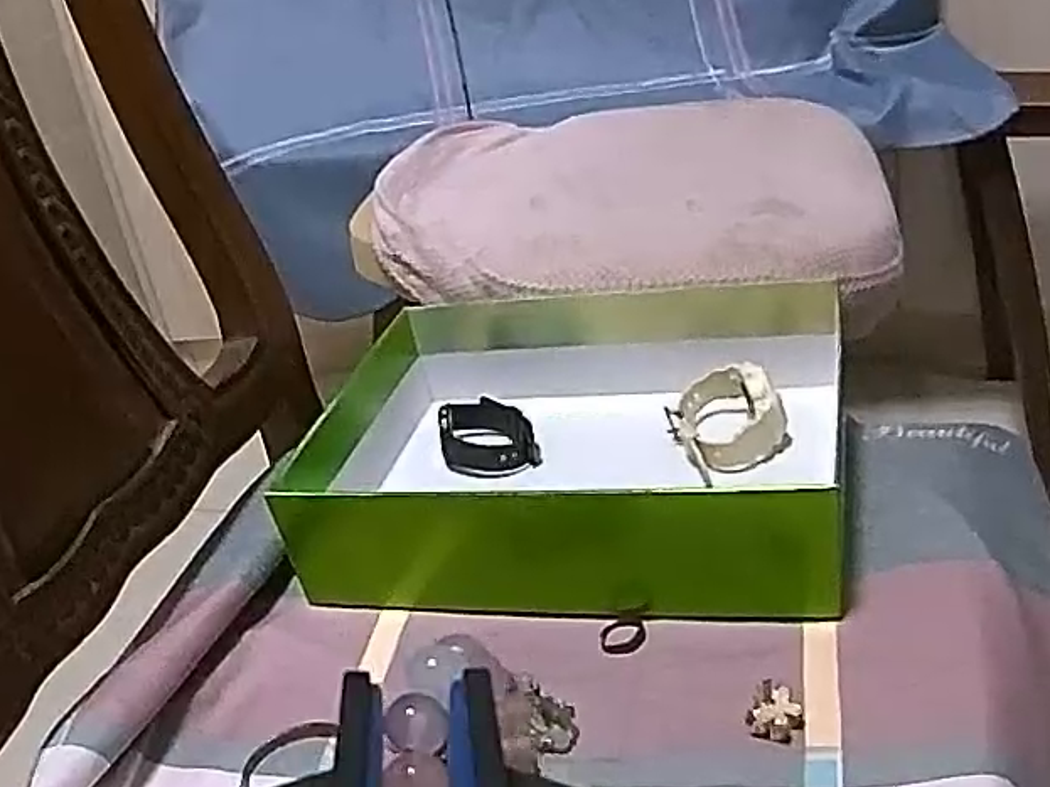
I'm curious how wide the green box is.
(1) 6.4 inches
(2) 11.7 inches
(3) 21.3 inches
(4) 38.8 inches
2

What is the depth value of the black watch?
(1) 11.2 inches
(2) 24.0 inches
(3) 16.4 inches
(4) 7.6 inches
2

